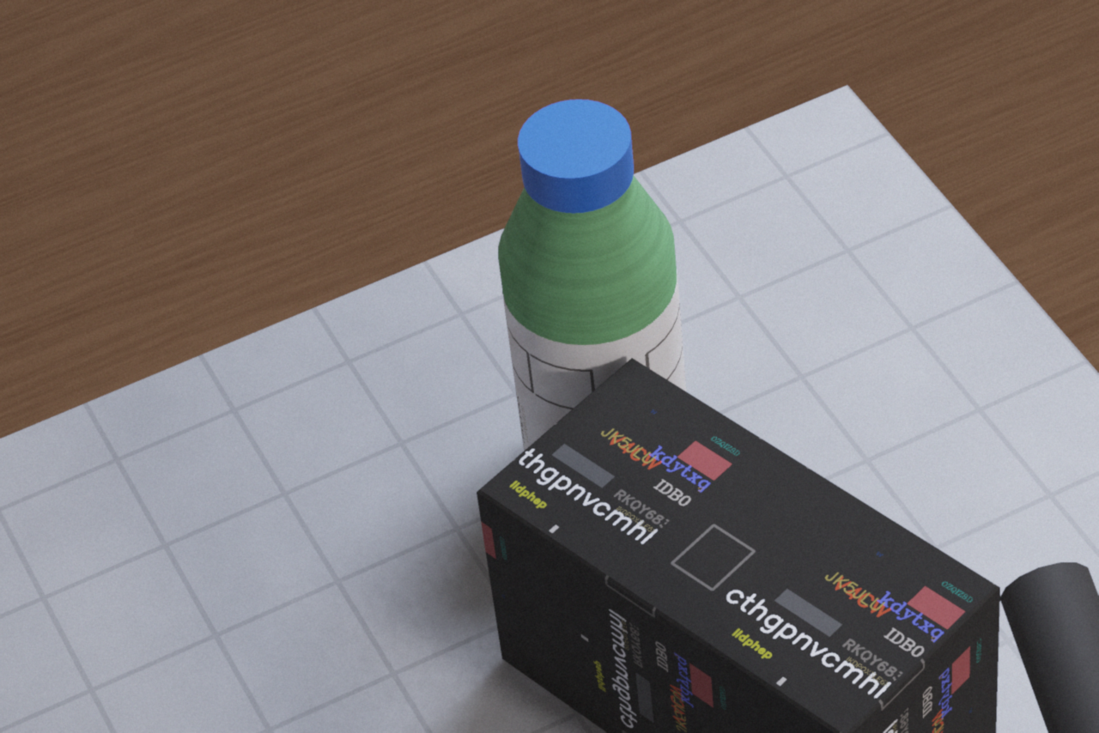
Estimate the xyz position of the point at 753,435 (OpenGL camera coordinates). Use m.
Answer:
(0.054, -0.018, -0.880)

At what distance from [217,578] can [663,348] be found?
5.95 inches

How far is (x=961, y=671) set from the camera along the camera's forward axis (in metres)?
0.847

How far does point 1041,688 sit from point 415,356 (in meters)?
0.318

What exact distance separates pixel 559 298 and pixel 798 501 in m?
0.086

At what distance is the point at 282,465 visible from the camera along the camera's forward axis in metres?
0.986

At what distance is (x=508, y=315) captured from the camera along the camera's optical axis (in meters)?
0.913

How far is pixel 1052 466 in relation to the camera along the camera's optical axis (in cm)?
96.1

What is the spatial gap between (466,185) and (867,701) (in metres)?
1.217

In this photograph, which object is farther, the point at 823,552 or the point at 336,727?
the point at 336,727

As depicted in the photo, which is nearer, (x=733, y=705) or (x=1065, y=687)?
(x=1065, y=687)

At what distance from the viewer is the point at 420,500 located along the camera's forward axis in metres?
0.972

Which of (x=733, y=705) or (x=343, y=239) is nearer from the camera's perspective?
(x=733, y=705)

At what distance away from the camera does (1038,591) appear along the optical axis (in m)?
0.750

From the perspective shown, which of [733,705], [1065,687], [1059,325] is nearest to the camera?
[1065,687]

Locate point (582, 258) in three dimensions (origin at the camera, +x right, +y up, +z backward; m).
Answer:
(0.009, 0.029, -0.883)

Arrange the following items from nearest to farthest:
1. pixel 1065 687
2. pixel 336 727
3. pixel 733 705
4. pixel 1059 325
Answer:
1. pixel 1065 687
2. pixel 733 705
3. pixel 336 727
4. pixel 1059 325

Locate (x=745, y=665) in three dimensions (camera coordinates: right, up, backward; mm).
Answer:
(49, -75, -829)

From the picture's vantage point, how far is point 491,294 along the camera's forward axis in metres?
1.026

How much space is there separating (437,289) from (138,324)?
3.117 feet

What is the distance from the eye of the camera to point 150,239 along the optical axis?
200.5 cm

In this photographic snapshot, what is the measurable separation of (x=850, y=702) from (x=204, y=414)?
0.873 ft

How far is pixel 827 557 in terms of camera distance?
850 millimetres
